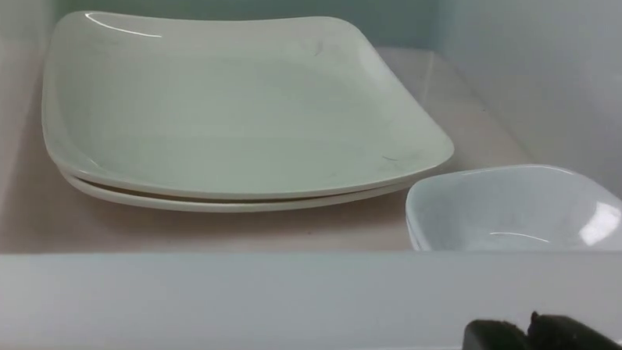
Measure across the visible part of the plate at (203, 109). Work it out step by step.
Actual size: about 24.2 cm
Edges: (43, 103), (425, 111)
Apparent size = sqrt((425 - 43)^2 + (111 - 103)^2) = 382 px
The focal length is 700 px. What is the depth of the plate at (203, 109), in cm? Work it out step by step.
Distance from the camera = focal length * actual size / apparent size = 700 * 24.2 / 382 = 44.3 cm
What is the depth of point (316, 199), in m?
0.382
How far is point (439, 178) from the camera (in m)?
0.384
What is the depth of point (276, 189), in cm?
40.3
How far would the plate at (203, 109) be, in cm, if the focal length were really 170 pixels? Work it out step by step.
Distance from the camera = focal length * actual size / apparent size = 170 * 24.2 / 382 = 10.8 cm
